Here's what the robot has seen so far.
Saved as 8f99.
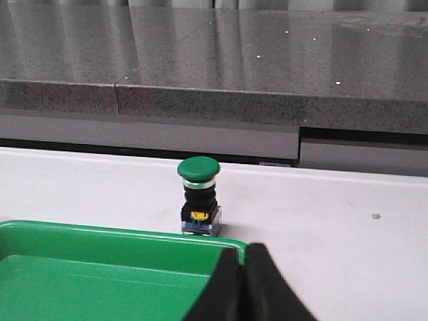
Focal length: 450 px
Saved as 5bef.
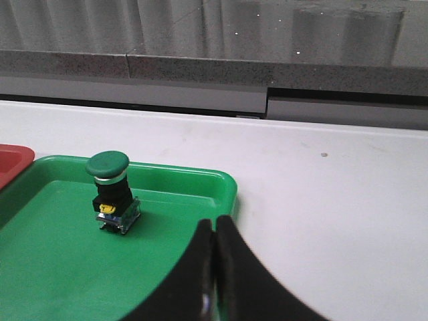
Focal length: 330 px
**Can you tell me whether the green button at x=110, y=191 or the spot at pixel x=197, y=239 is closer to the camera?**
the spot at pixel x=197, y=239

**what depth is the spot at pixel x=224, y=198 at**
34.2 centimeters

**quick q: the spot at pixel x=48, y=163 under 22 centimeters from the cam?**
no

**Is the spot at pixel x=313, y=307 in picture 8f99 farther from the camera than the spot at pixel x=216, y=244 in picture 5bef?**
yes

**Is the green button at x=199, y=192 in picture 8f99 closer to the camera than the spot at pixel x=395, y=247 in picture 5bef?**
no

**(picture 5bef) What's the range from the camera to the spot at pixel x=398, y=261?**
30.1 centimeters

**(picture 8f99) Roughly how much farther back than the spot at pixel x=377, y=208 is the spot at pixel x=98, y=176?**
8.5 centimeters

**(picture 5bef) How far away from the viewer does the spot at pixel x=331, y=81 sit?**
47.7 centimeters

